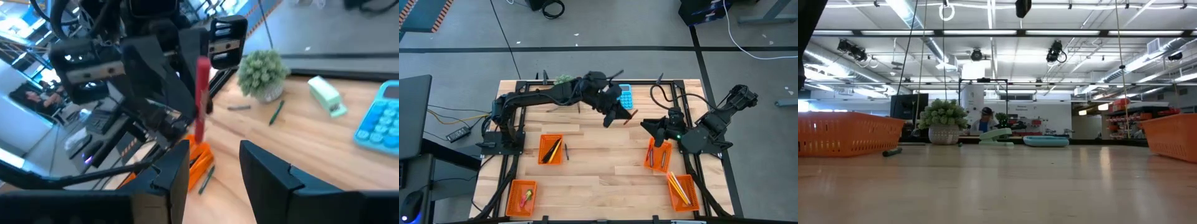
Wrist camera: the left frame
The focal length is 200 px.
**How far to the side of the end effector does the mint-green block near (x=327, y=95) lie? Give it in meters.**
right: 0.274 m

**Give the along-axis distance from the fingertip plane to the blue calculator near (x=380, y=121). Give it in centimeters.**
24.7 cm

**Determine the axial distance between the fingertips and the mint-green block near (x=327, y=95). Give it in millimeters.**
332 mm

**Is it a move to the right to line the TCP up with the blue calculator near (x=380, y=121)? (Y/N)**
Y

